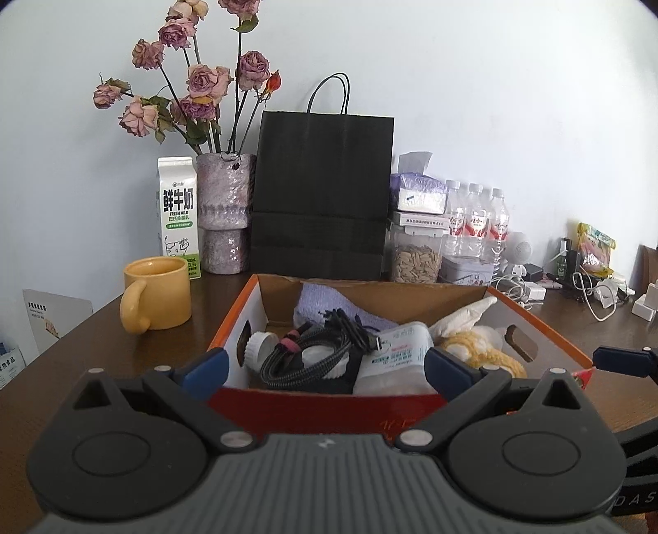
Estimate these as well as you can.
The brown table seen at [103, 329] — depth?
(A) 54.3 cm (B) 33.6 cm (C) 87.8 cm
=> B
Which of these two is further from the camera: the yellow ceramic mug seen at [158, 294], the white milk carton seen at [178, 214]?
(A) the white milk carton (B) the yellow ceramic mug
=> A
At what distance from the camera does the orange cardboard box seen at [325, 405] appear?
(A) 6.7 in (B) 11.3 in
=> A
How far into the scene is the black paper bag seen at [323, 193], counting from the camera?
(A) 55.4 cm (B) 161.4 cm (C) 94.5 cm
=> A
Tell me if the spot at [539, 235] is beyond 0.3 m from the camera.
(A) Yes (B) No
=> A
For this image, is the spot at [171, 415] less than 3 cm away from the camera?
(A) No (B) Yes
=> A
